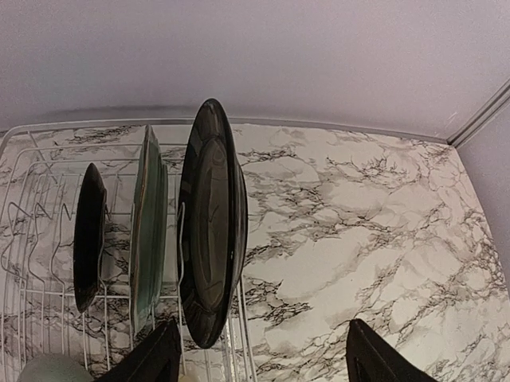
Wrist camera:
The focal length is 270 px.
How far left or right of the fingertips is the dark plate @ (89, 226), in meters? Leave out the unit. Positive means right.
-0.158
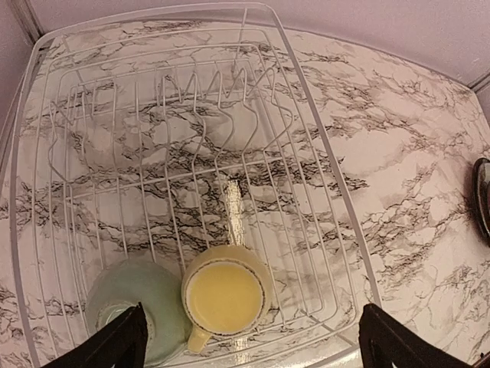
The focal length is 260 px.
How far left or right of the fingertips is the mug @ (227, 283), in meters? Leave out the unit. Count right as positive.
-0.017
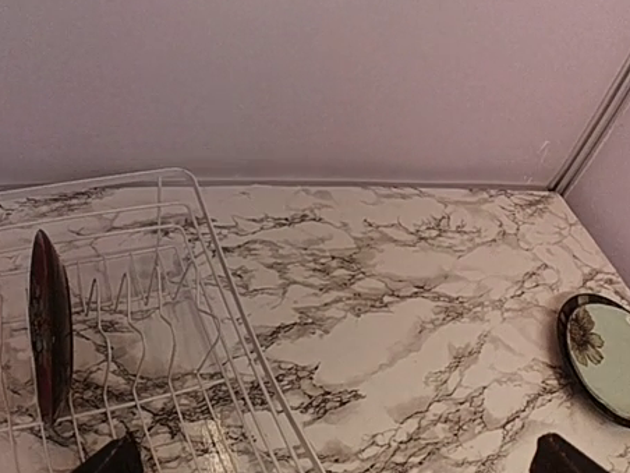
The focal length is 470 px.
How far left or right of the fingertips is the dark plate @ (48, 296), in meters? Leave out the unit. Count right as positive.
-0.196
